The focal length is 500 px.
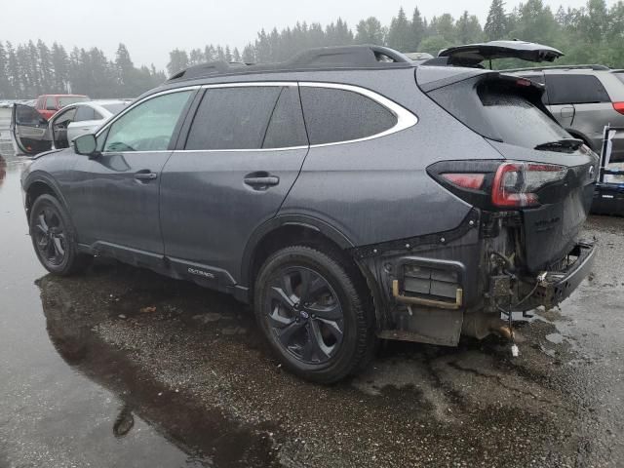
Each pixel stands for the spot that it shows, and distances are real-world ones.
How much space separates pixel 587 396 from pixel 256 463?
6.05 ft

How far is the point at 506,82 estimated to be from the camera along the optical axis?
2.86 meters

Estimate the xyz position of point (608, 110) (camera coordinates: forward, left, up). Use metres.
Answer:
(7.36, -4.37, 1.82)

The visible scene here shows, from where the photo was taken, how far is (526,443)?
2.42 m

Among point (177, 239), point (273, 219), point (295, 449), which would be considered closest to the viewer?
point (295, 449)

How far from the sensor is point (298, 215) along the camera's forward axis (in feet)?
9.17

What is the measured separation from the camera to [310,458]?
237 centimetres

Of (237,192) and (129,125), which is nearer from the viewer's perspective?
(237,192)

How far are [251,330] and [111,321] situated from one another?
115 centimetres

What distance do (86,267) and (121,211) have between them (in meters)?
1.40

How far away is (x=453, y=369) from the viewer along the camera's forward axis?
3.10 metres

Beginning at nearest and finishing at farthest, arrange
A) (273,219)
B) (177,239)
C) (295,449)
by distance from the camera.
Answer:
(295,449), (273,219), (177,239)

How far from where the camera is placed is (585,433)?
2463 mm

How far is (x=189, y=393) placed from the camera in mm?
2945

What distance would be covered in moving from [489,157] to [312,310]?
4.20 ft

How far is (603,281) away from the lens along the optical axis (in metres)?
4.48

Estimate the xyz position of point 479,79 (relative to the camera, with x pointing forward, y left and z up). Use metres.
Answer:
(2.63, -0.88, 0.81)

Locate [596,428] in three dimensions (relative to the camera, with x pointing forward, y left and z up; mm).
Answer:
(2496, -1420, -972)

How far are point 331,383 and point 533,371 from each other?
1240 mm

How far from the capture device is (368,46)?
9.73ft

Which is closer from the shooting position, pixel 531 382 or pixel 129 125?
pixel 531 382

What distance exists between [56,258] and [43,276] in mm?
287

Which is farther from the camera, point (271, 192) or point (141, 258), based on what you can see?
point (141, 258)
